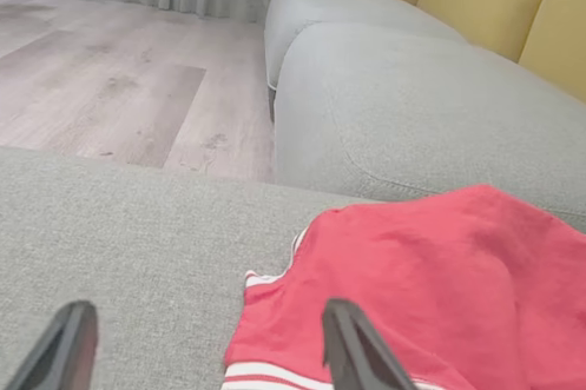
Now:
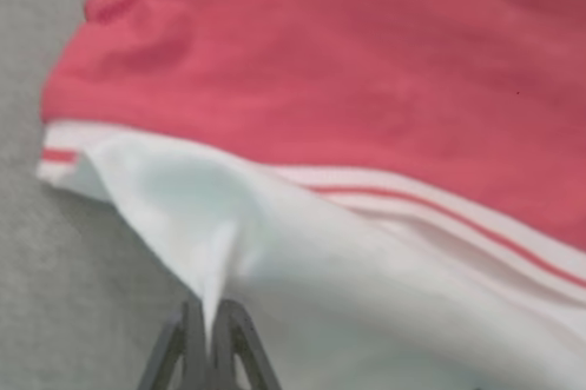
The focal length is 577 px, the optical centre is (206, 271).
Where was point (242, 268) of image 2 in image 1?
out of view
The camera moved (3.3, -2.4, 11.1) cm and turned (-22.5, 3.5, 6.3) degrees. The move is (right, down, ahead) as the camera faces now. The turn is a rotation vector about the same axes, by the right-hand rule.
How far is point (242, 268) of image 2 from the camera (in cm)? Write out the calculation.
Same point in image 1: out of view, so can't triangulate
Depth ≈ 10.4 cm
